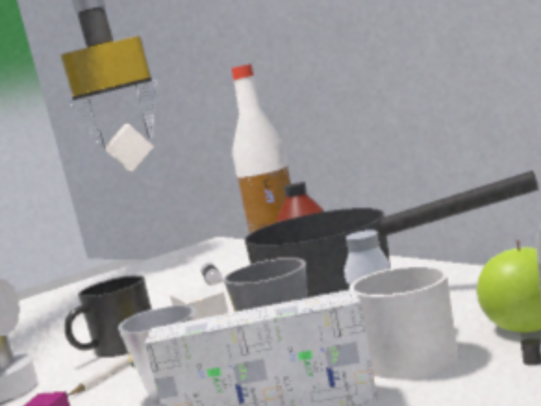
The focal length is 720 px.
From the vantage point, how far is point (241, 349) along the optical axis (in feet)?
1.879

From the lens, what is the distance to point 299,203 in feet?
3.192

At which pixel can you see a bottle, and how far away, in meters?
(258, 156), 1.038 meters

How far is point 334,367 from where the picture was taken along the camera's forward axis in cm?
57.6

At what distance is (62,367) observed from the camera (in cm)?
82.5

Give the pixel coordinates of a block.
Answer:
(128, 147)

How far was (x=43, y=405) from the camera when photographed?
628mm

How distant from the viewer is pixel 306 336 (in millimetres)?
572

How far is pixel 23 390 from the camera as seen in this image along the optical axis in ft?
2.467
